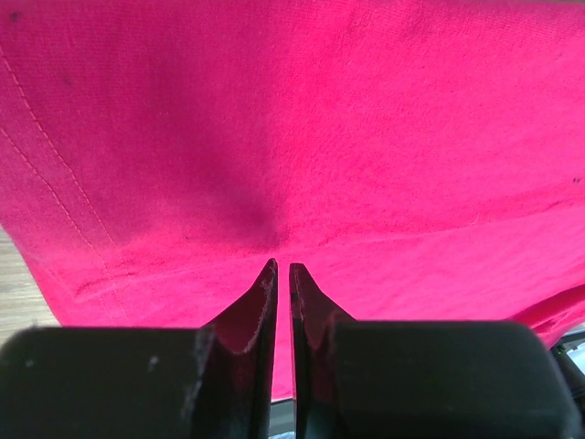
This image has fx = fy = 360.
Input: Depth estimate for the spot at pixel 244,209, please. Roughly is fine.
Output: About 139 millimeters.
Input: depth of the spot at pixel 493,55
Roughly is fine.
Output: About 119 millimeters.
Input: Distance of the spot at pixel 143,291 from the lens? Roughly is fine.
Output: About 160 millimeters.
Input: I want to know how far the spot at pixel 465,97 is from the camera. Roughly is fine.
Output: About 130 millimeters.
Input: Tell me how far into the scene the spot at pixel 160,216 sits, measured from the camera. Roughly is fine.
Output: About 126 millimeters.
